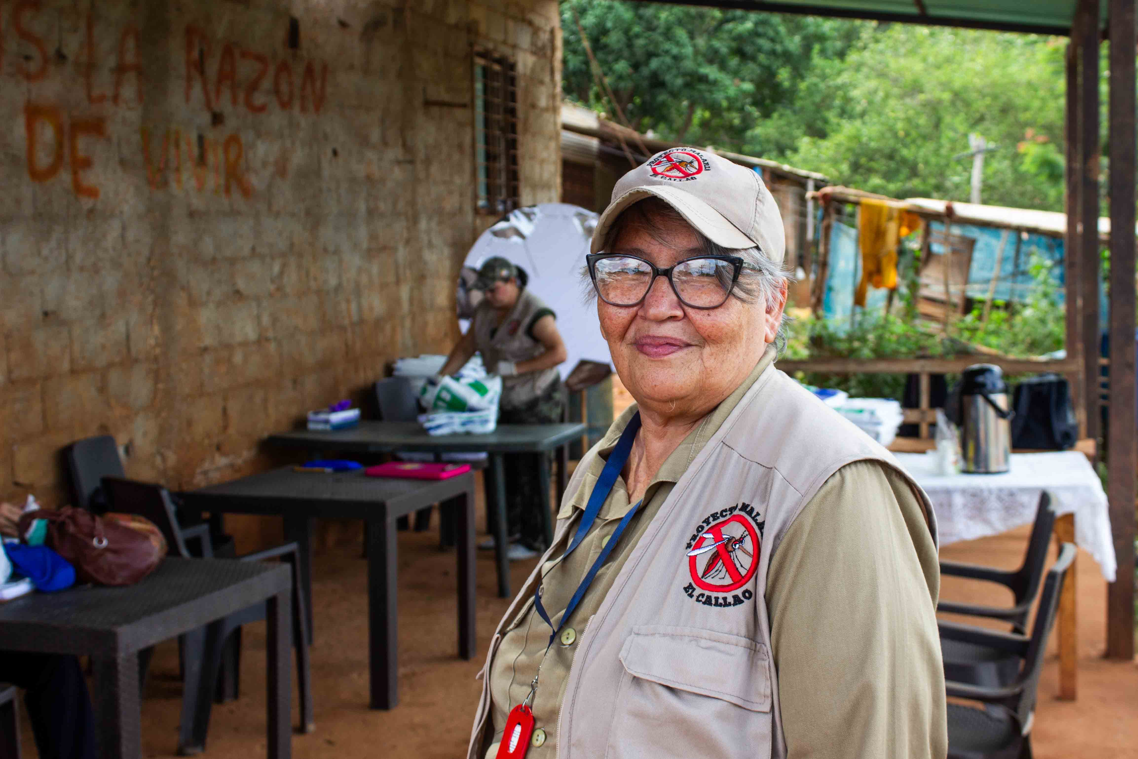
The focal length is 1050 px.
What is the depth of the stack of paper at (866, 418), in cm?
439.8
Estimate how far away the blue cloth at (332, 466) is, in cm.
466.0
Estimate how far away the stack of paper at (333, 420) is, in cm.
566.8
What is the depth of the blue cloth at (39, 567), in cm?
287.3
